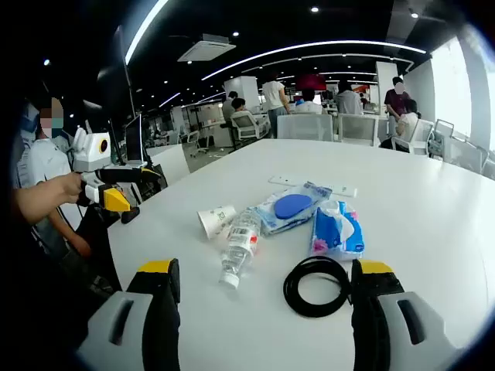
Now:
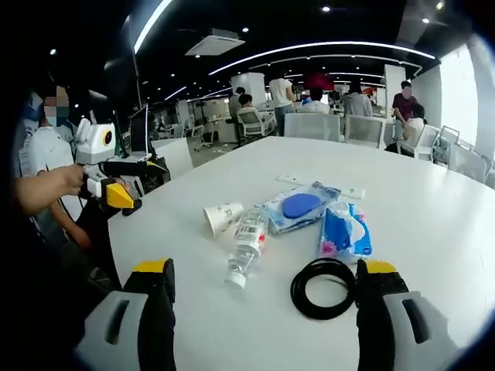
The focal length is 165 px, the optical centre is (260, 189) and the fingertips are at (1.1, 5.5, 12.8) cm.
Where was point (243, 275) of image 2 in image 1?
[236, 275]
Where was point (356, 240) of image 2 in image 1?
[347, 238]
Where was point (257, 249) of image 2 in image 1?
[249, 249]
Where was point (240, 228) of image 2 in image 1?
[233, 230]
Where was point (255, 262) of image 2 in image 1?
[247, 262]
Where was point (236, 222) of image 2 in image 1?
[229, 224]
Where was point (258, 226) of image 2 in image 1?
[249, 228]
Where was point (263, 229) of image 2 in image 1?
[254, 230]
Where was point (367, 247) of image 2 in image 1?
[359, 244]
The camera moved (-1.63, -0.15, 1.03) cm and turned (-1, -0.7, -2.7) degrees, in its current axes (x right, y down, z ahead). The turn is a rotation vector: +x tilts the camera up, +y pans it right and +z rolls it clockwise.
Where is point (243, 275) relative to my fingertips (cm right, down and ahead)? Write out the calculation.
Same point in image 1: (236, 275)
Lens distortion: small
Without the rotation = (236, 275) rotated by (1, 0.7, 2.7) degrees = (234, 270)
Parallax in x = 234 - 243 = -9 px, too small to triangulate
Depth by eye ≈ 24.4 cm
Right of the camera ≈ -2.8 cm
Down from the camera ≈ 14.2 cm
Offset = (right, down, depth) - fingertips = (-2.8, 14.2, 24.4) - (1.1, 5.5, 12.8) = (-3.9, 8.7, 11.6) cm
Would closing now pinch that exact spot? no
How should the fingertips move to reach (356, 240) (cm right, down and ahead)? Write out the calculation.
Same point in image 1: (347, 238)
Lens distortion: too large to triangulate
Depth by eye ≈ 23.3 cm
Right of the camera ≈ 16.3 cm
Down from the camera ≈ 8.7 cm
Offset = (right, down, depth) - fingertips = (16.3, 8.7, 23.3) - (1.1, 5.5, 12.8) = (15.2, 3.2, 10.5) cm
Would closing now pinch that exact spot? no
